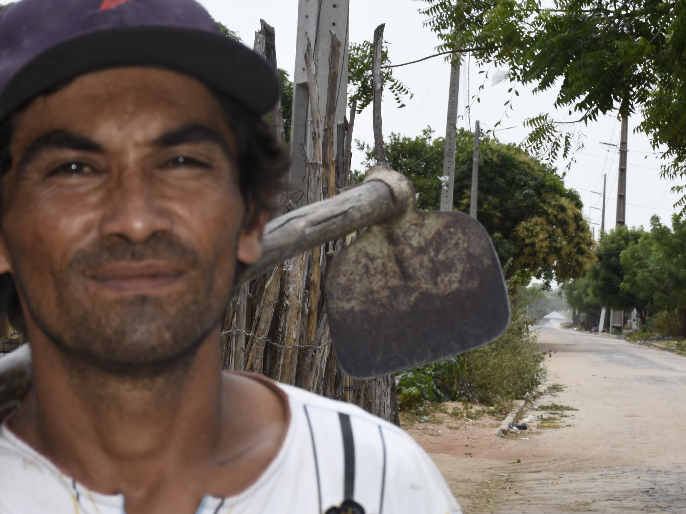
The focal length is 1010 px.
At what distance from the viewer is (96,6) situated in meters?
1.29

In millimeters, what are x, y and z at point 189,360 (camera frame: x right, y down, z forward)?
(-211, 142, 1372)

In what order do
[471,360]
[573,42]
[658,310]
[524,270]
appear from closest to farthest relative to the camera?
[573,42], [471,360], [524,270], [658,310]

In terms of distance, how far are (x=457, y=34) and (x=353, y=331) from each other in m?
7.41

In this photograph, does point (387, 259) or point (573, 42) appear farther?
point (573, 42)

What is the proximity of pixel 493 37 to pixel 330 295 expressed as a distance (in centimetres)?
626

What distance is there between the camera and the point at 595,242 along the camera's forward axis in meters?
37.4

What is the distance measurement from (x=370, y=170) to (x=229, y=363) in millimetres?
2787

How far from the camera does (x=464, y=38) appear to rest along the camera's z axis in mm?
8643

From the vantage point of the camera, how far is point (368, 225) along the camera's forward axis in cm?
202

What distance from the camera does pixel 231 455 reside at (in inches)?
55.6

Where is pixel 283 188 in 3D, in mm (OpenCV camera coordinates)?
(-100, -115, 1712)

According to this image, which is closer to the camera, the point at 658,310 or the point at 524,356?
the point at 524,356

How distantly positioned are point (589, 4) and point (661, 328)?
40.9 meters

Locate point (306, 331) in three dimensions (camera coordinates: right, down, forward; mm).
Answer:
(-194, 397, 5352)

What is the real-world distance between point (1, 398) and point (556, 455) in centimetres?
1060

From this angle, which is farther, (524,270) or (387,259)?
(524,270)

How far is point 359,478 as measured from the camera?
1362 mm

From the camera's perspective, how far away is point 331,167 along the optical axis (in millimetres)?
5283

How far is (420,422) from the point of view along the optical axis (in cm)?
1354

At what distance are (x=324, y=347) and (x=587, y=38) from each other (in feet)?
11.2

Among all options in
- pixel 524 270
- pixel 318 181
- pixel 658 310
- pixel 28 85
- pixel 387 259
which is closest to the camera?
pixel 28 85

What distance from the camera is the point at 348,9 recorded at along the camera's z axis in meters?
6.93
